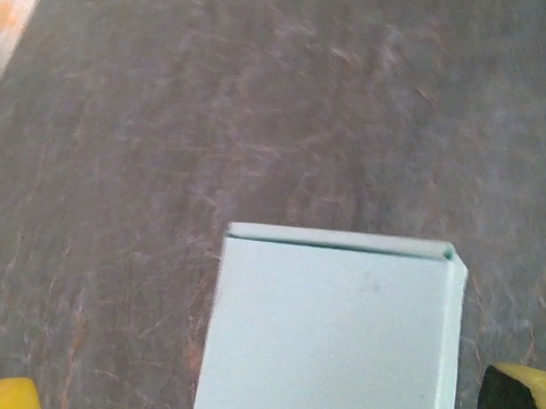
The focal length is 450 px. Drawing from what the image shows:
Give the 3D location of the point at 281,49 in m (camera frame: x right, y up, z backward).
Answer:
(0.005, 0.097, -0.283)

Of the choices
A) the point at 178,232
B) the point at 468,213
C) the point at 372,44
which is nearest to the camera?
the point at 468,213

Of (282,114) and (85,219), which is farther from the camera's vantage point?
(85,219)

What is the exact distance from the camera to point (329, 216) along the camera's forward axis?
240 millimetres

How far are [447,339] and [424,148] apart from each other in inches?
3.93

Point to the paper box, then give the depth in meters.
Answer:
(331,359), 0.176 meters

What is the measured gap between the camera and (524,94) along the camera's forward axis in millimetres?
213

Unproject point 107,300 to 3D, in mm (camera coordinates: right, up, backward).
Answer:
(-112, -65, -295)

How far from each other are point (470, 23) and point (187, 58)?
18.3 centimetres

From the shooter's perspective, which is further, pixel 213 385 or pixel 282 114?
pixel 282 114

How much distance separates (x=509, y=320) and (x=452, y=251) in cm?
5.0

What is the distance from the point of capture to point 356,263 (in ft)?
0.60

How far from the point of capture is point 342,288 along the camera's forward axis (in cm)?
18.2

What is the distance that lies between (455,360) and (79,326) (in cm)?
24.2

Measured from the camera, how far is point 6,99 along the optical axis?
1.371 feet

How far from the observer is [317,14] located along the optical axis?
27.8 centimetres

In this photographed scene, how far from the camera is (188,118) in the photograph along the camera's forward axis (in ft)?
1.00

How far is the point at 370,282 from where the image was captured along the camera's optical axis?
0.584 ft
